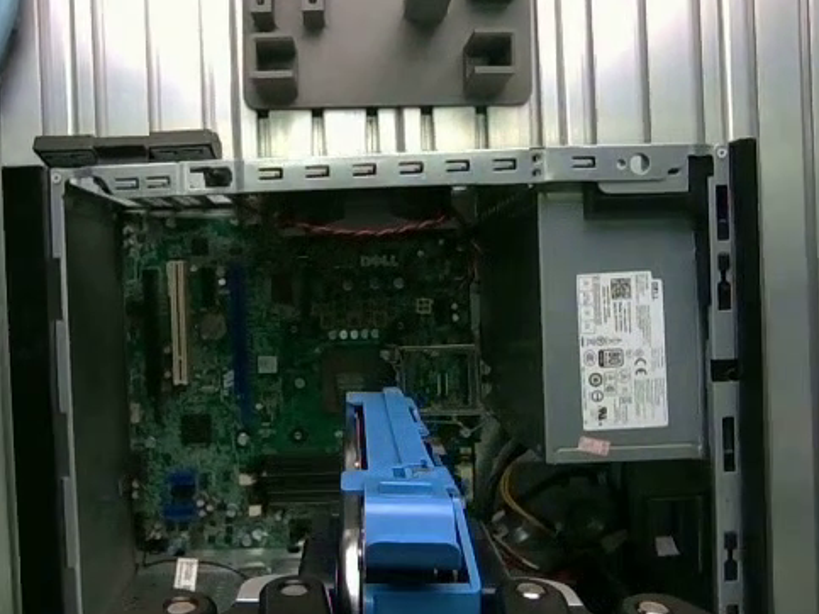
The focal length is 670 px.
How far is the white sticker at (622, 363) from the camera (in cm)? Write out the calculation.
True size ~ 7.7 cm
Edges: (618, 274), (626, 428)
Apparent size = sqrt((626 - 618)**2 + (428 - 274)**2) = 154 px
Depth = focal length * true size / apparent size = 670 * 7.7 / 154 = 33.5 cm
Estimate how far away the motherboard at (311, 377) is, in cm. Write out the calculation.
True size ~ 24.6 cm
Edges: (129, 383), (481, 372)
Apparent size = sqrt((481 - 129)**2 + (383 - 372)**2) = 352 px
Depth = focal length * true size / apparent size = 670 * 24.6 / 352 = 46.8 cm
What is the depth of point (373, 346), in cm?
47.1
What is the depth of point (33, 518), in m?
0.320
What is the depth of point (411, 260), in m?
0.471
